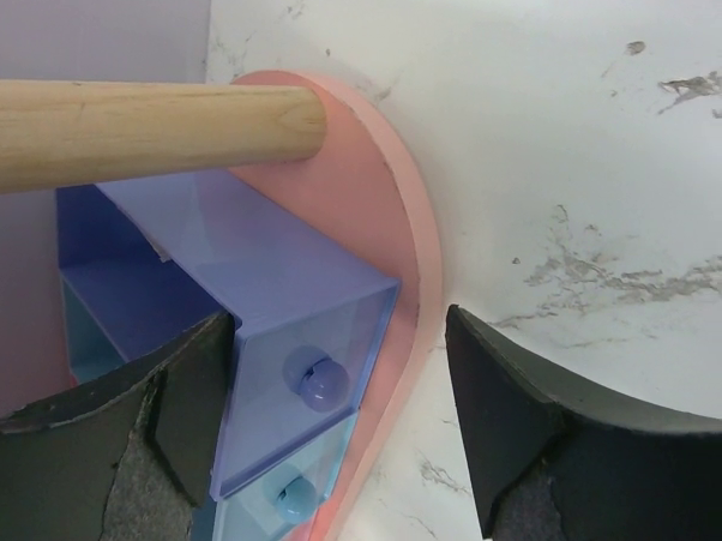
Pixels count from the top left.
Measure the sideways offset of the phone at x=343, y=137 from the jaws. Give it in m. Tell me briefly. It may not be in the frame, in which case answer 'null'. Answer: null
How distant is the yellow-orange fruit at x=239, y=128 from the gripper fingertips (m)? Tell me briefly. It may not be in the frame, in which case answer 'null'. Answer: null
